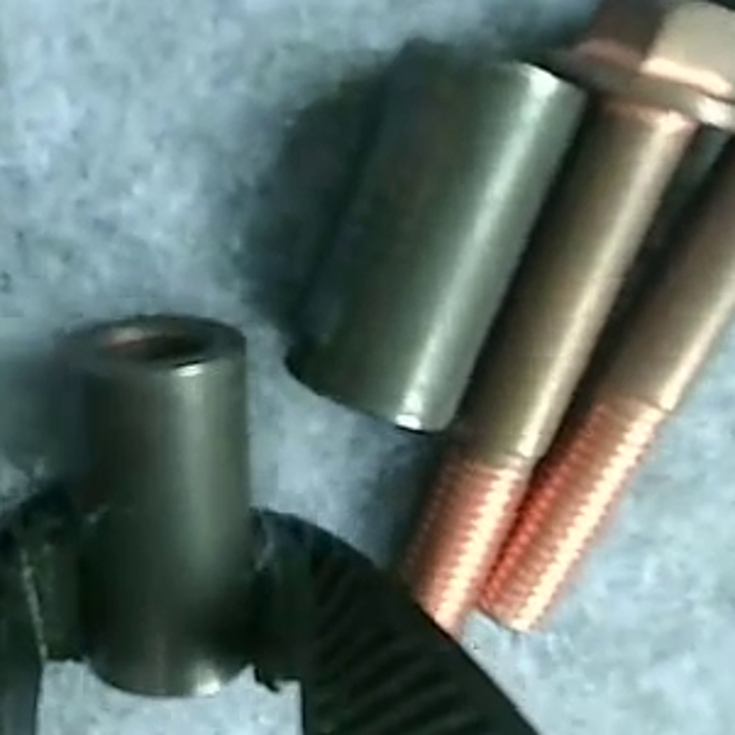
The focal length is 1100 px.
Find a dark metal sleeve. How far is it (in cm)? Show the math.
Position in the image: (159, 465)
Edge pixels: (155, 318), (168, 693)
Apparent size = √((168 − 155)² + (693 − 318)²) = 375 px
Physical size ≈ 3.7 cm
Distance from the camera = focal length × physical size ÷ apparent size = 1100 × 3.7 ÷ 375 = 10.9 cm
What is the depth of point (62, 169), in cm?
10.9
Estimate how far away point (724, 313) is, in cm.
10.7
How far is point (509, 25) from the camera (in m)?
0.108
